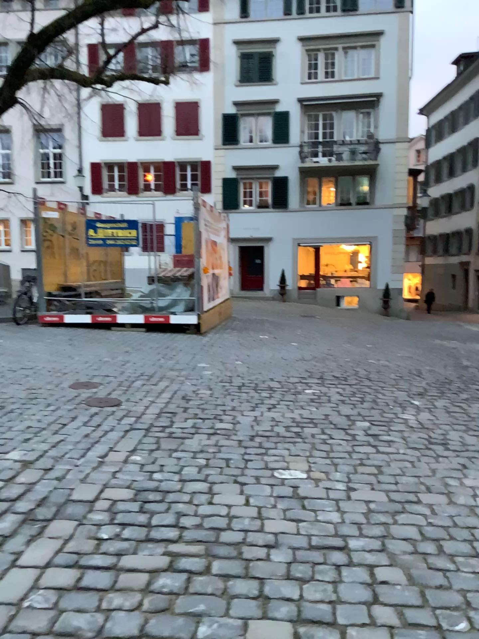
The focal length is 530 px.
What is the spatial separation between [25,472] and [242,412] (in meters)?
1.90

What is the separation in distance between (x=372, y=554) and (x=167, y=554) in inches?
35.9

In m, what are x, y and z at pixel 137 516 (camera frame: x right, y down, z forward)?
(-0.51, 1.03, 2.67)

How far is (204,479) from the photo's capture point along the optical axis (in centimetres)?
313

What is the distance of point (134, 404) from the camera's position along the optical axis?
4625mm

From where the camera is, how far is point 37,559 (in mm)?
2279

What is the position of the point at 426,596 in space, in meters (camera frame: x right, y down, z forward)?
(0.74, 1.12, 2.08)

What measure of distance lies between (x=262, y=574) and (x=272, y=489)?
2.75 feet

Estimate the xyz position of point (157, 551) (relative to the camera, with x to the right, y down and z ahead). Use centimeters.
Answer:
(-36, 107, 236)

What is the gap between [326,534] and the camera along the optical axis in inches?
99.4

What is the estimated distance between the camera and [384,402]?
4.87m

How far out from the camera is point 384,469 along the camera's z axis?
333cm

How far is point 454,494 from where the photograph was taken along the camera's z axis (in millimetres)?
2973

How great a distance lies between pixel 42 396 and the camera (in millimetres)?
4754

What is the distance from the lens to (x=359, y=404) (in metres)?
4.80

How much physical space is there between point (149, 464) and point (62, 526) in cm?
84

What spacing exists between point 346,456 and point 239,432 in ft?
2.84
